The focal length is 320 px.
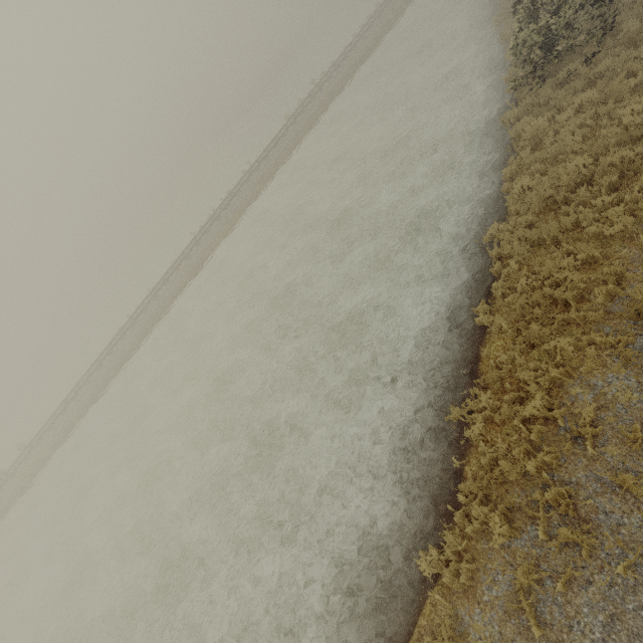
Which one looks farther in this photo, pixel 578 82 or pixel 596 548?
pixel 578 82

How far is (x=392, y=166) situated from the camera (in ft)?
54.1

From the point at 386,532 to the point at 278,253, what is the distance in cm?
1544

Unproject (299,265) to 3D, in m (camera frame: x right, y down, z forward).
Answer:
(-1.14, -2.94, 16.97)

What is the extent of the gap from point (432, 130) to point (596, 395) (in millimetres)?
14578

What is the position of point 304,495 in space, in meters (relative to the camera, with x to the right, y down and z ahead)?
(-0.49, 5.16, 9.51)

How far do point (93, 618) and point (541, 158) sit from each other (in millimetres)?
22905

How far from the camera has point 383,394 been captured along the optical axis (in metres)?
9.61

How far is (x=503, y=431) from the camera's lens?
7.00m

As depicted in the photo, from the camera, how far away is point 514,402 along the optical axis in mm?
7168

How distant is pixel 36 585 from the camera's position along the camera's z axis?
16609 mm

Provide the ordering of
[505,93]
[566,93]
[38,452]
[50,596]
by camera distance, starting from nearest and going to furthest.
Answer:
[566,93] < [505,93] < [50,596] < [38,452]

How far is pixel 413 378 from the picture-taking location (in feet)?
30.2

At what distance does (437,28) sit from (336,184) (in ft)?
47.4

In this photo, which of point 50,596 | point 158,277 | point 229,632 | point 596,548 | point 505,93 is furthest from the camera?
point 158,277

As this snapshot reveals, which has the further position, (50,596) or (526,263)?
(50,596)

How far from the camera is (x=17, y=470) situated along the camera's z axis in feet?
81.0

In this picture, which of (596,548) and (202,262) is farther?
(202,262)

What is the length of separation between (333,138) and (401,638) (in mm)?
26688

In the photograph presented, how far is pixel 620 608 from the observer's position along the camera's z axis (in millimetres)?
4727
